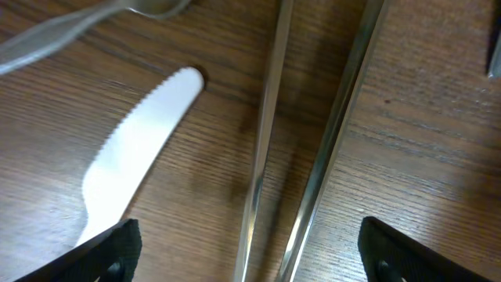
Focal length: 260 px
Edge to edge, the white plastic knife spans 21 mm.
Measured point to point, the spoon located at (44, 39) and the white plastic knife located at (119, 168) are 59 mm apart.
